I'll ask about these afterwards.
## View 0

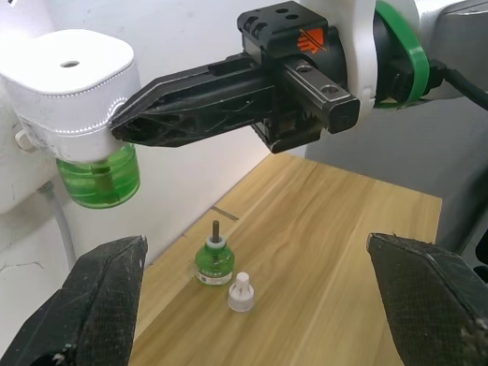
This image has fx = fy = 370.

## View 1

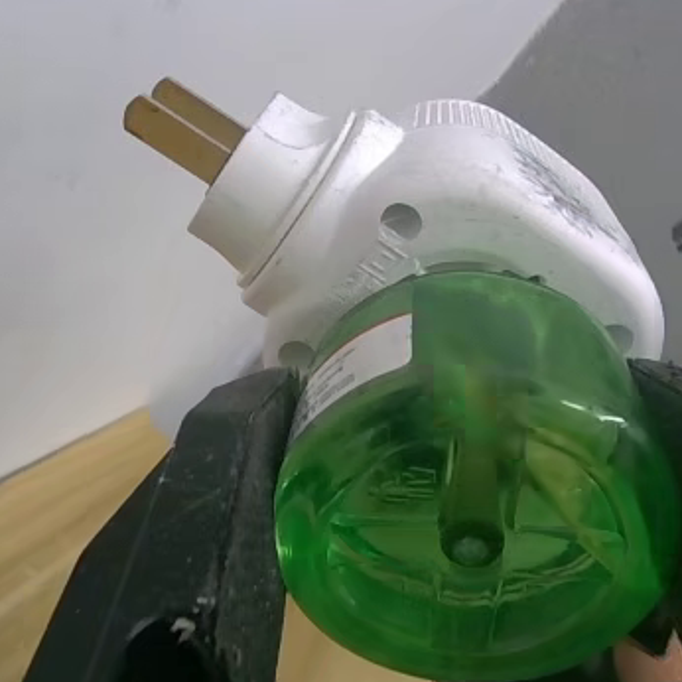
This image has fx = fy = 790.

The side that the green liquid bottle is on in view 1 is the right.
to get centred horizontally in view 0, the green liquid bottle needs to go right.
